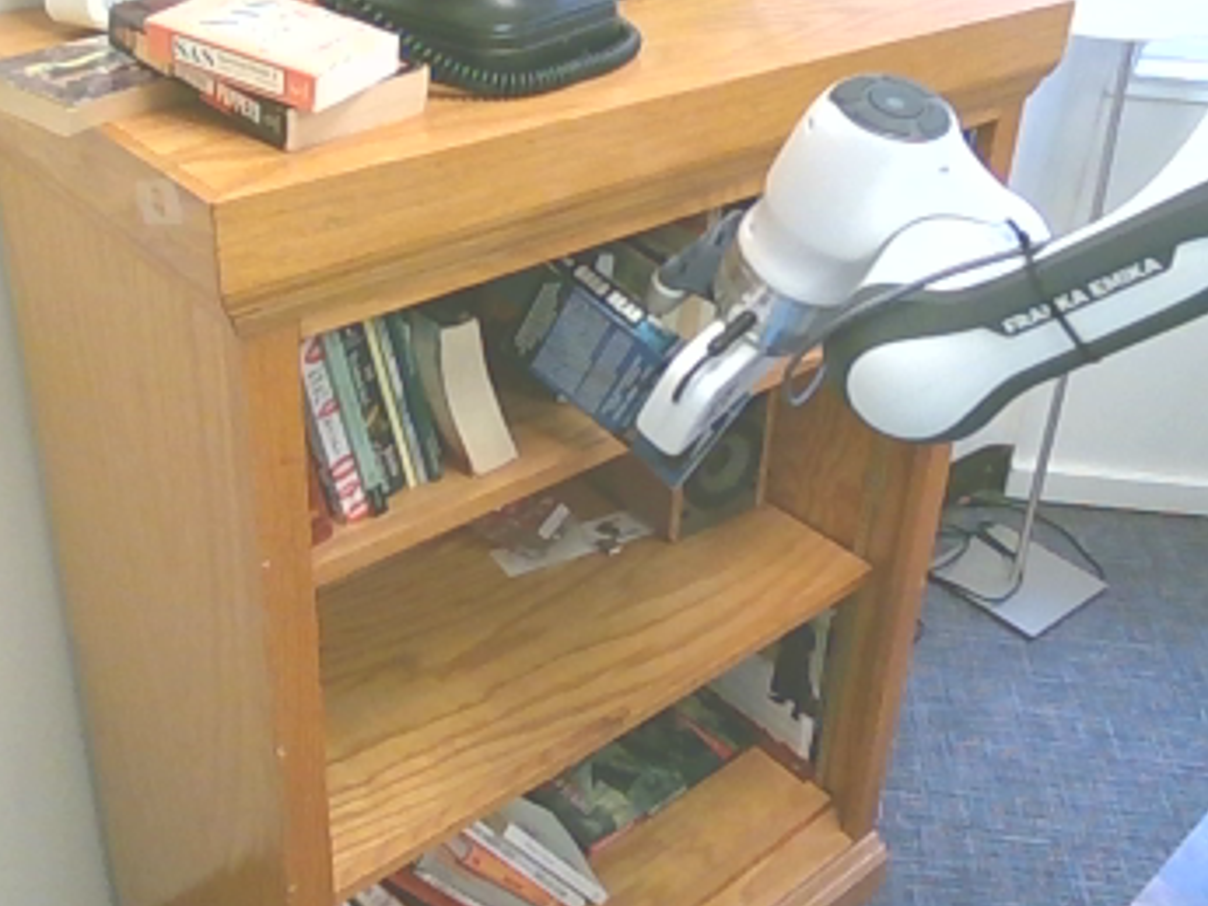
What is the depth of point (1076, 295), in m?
0.69
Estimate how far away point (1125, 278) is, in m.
0.67
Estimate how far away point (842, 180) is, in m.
0.79
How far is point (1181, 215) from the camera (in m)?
0.65
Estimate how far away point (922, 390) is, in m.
0.74
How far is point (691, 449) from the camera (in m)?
1.01
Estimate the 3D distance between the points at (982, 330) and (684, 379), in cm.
20.1
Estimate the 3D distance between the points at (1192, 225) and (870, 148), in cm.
18.3
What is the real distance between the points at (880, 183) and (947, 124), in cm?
5.1
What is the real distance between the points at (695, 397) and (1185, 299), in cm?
30.1
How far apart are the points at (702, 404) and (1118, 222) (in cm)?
28.3
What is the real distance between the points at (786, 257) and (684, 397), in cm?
10.9
